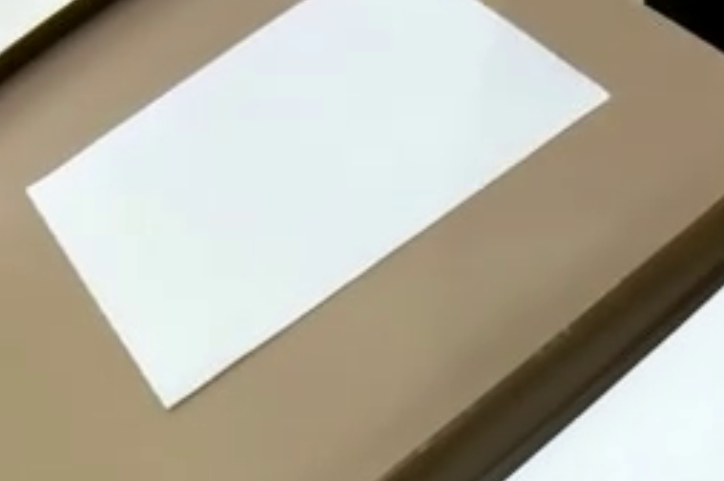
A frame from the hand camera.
1. The paper at (x=324, y=141) is how far from the camera? I need it in millimeters. Leave out the unit.
586
2. I need the length of the paper at (x=324, y=141). I need it in millimeters. Leave out the unit.
293
